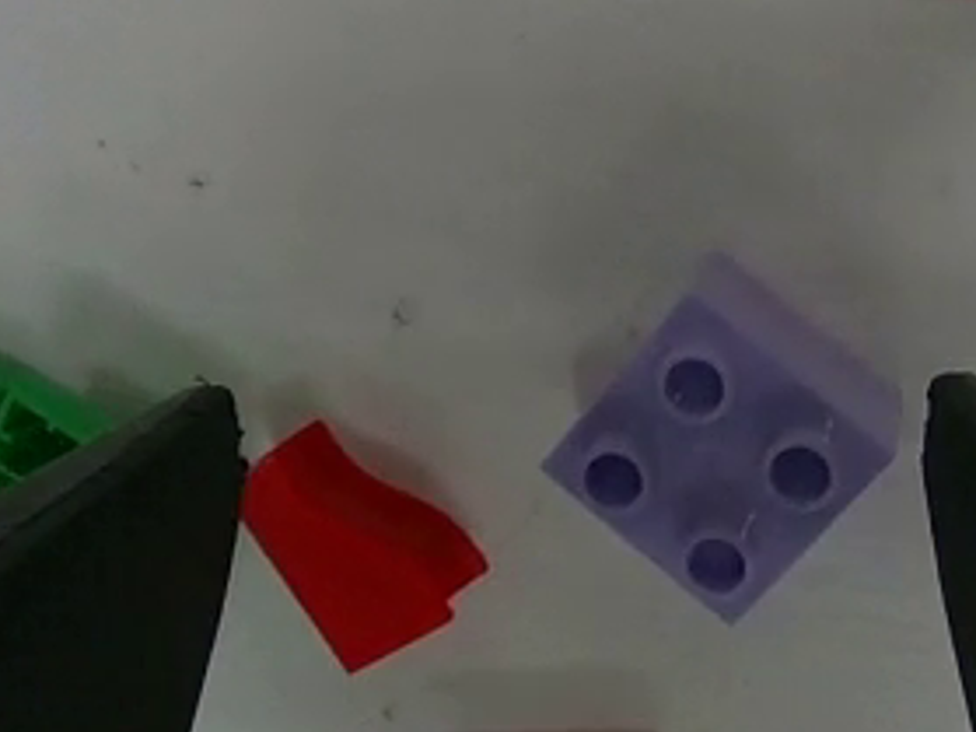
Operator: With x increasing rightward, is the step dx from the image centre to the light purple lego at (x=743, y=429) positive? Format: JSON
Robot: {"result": "yes"}
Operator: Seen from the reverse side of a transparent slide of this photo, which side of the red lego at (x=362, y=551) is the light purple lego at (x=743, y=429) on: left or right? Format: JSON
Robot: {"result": "left"}
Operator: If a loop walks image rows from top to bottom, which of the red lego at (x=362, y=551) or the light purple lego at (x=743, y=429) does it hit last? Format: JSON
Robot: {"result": "the red lego"}
